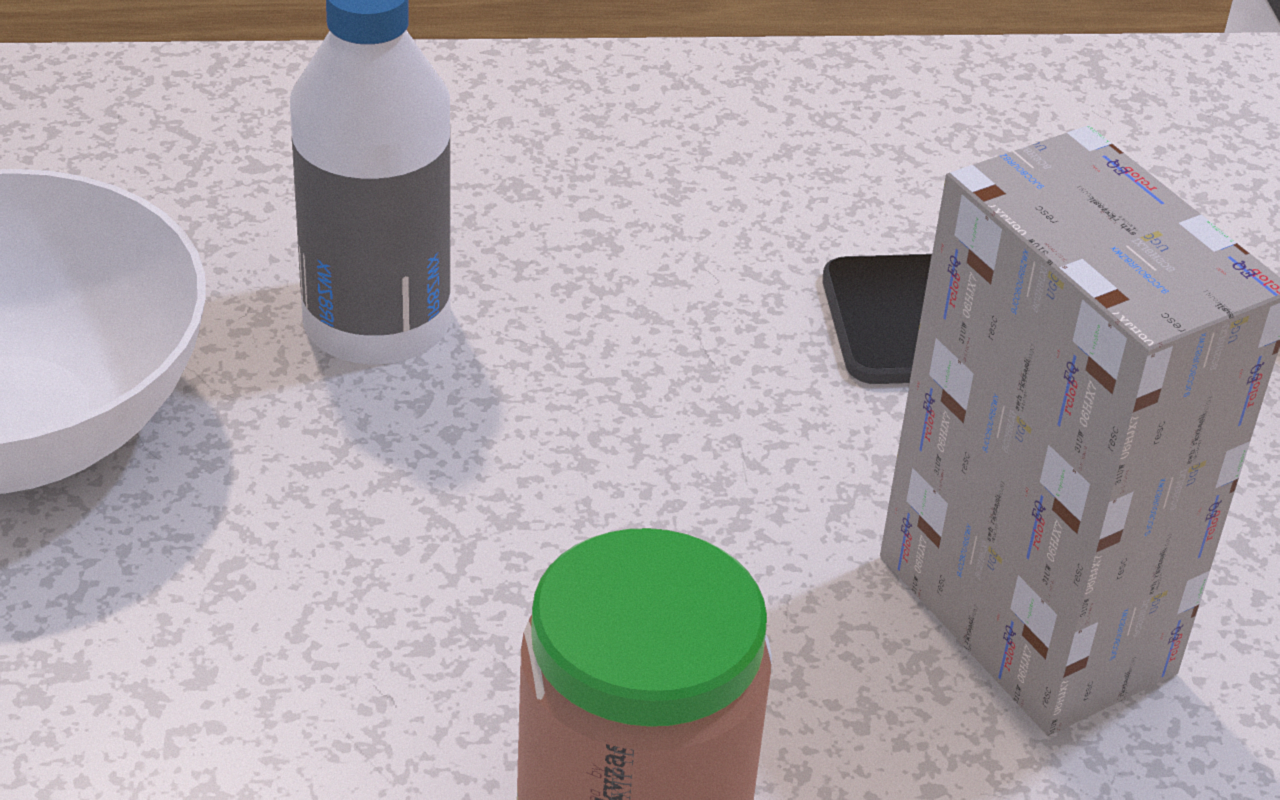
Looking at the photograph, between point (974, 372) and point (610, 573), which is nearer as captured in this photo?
point (610, 573)

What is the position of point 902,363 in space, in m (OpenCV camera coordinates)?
(0.105, -0.015, 0.920)

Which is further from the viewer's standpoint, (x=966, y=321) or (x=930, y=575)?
(x=930, y=575)

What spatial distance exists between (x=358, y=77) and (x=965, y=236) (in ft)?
0.791

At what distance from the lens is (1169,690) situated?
807 millimetres

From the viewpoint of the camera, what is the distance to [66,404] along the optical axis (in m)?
0.882

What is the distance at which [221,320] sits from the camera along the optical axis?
0.930 meters

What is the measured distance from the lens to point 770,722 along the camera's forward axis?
0.787 metres

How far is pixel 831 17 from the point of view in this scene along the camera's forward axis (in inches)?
54.89

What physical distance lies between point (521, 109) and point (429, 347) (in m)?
0.175

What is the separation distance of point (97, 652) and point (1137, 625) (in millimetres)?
356

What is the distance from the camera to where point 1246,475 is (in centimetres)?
89.3

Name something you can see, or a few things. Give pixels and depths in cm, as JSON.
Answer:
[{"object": "jar", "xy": [643, 673], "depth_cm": 64.6}, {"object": "box", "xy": [1075, 421], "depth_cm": 71.5}]

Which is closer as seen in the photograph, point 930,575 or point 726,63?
point 930,575

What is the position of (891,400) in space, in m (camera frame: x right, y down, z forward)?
(0.100, 0.000, 0.915)

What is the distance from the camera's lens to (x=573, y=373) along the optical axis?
0.917 metres

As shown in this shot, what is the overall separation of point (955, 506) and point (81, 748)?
30.6 centimetres

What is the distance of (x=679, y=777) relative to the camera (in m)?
0.661
